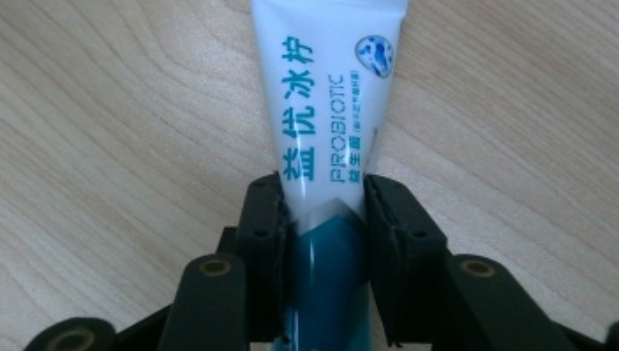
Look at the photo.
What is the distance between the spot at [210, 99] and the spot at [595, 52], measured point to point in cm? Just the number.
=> 11.7
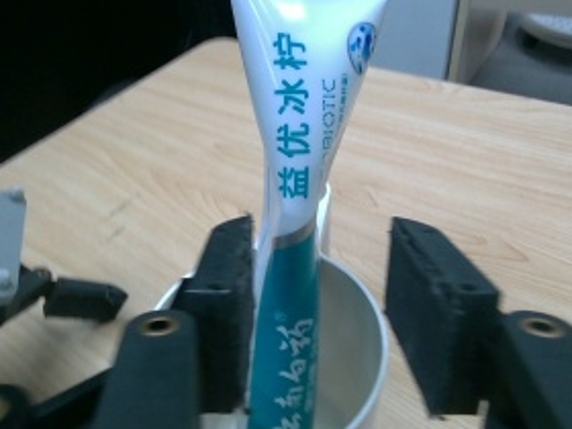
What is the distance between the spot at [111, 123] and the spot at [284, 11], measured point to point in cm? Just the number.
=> 39.1
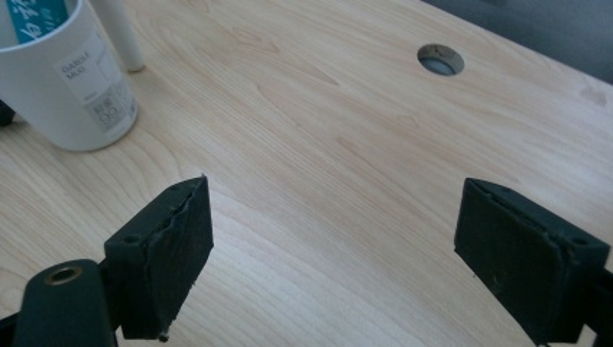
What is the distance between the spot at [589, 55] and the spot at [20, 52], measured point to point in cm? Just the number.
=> 181.3
